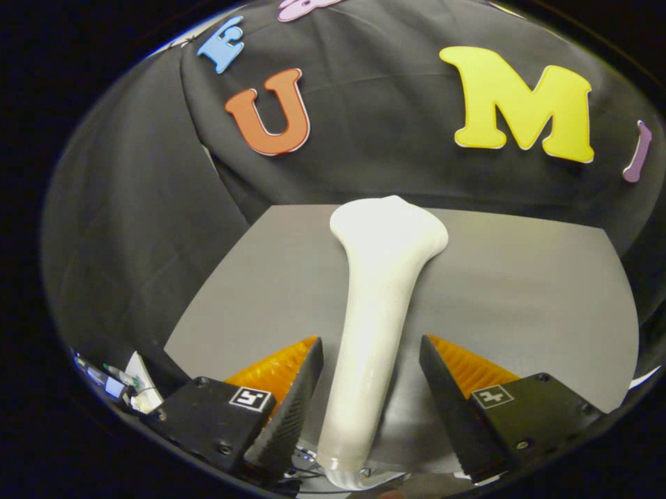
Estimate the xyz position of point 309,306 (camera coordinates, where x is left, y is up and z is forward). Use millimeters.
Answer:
(24, -62, 206)

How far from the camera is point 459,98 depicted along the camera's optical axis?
0.992ft

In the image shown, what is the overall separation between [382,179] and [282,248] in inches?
15.59

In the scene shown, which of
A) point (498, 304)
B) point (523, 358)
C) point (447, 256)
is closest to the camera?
point (523, 358)

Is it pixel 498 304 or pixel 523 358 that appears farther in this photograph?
pixel 498 304

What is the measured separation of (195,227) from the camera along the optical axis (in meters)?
0.74

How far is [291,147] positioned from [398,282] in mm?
562

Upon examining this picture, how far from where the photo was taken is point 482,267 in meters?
0.18

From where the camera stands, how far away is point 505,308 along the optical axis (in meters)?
0.14

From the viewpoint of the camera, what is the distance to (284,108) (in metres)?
0.45

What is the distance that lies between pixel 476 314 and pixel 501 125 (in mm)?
476

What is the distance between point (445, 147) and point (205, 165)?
2.613 feet

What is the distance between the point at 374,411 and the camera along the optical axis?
0.10 m

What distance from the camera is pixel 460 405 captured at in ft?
0.19

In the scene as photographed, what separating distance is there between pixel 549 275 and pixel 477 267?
0.09 meters

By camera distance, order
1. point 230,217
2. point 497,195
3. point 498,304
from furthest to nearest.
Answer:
point 230,217, point 497,195, point 498,304

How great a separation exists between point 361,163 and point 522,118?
16.82 inches

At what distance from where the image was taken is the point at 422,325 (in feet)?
0.52

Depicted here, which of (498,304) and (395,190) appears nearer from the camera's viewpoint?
(498,304)

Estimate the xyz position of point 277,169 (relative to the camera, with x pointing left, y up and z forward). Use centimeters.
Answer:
(18.0, 28.1, 63.8)

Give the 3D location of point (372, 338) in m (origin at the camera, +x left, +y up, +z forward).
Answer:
(-0.023, -0.064, 0.128)

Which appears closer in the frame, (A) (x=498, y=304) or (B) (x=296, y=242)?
(A) (x=498, y=304)

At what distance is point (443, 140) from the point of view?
399mm
